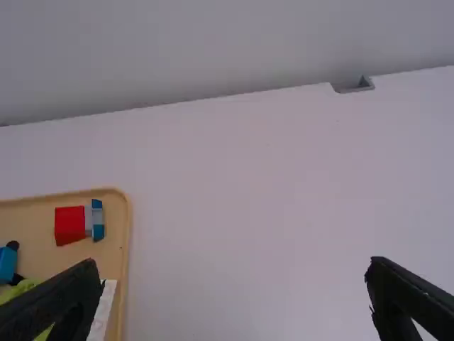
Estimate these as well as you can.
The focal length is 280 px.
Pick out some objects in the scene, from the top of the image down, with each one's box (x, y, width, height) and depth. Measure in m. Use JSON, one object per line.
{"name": "beige tray", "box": [0, 188, 131, 153], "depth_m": 0.326}
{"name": "red and blue toy block", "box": [55, 199, 50, 47], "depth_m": 0.297}
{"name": "blue toy block", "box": [92, 199, 11, 10], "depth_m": 0.320}
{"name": "blue toy block", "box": [92, 224, 13, 18], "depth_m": 0.305}

